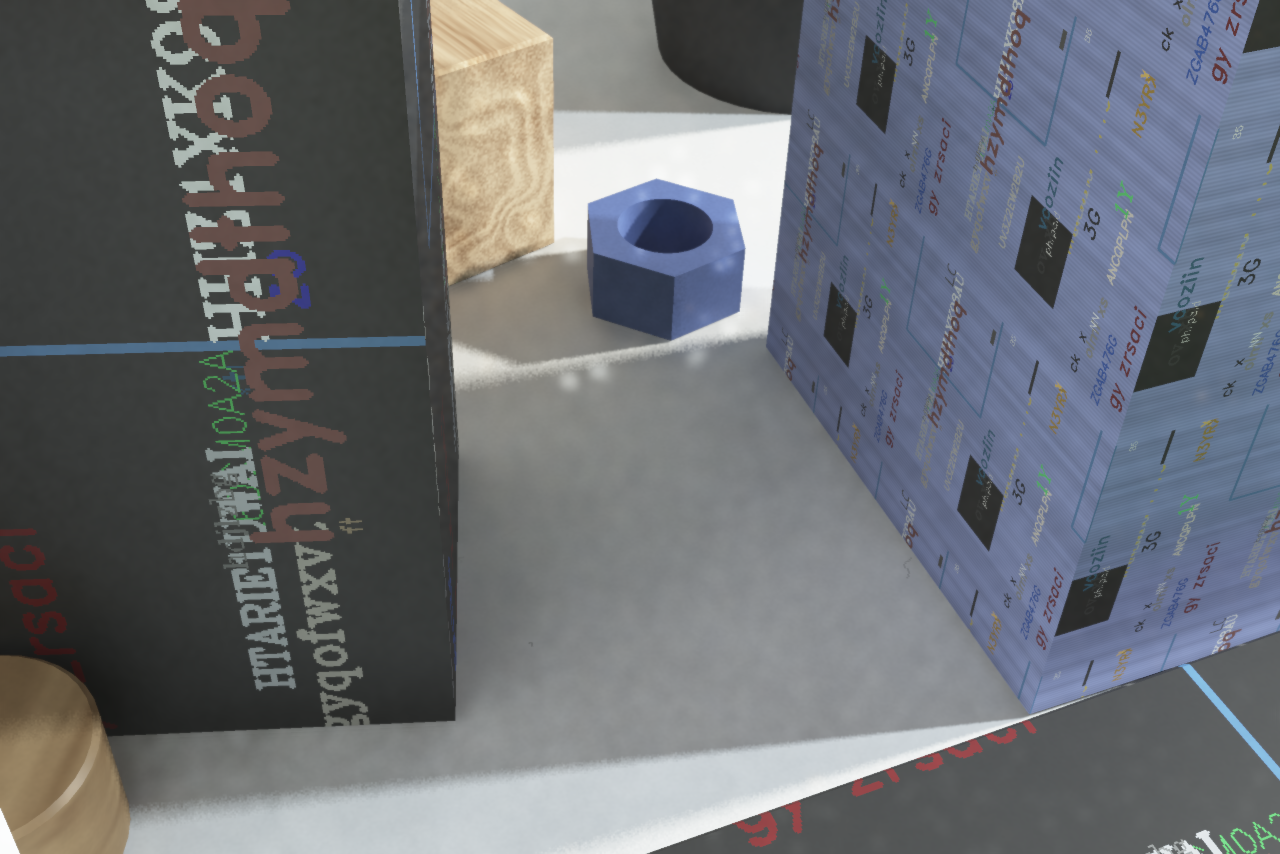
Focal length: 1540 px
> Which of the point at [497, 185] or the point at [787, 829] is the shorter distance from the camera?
the point at [787, 829]
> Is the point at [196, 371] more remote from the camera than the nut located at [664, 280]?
no
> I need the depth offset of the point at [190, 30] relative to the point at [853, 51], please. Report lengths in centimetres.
-9.3 centimeters
